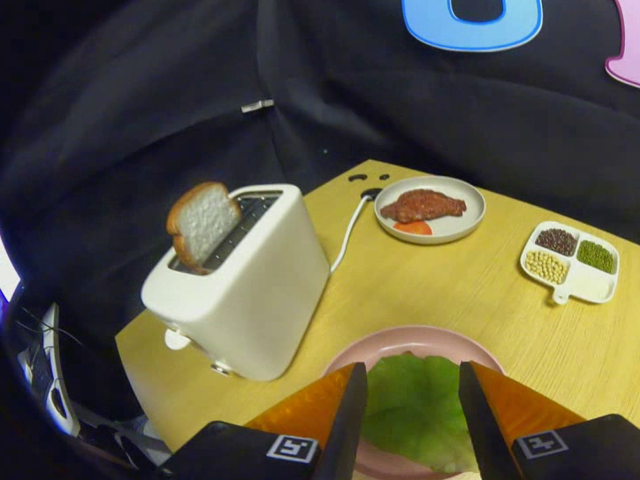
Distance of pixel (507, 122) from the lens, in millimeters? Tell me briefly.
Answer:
Pixel (507, 122) has a depth from the camera of 411 mm.
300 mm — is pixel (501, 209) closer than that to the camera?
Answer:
No
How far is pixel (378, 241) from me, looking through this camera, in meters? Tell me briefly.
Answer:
From the viewpoint of this photo, pixel (378, 241) is 0.459 m away.
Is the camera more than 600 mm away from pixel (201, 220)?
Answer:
No
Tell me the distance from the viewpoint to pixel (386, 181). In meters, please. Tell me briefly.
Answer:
Seen from the camera, pixel (386, 181) lies at a depth of 0.626 m.
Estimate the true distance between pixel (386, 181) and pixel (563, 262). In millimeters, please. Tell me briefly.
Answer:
Pixel (386, 181) and pixel (563, 262) sit about 423 mm from each other.
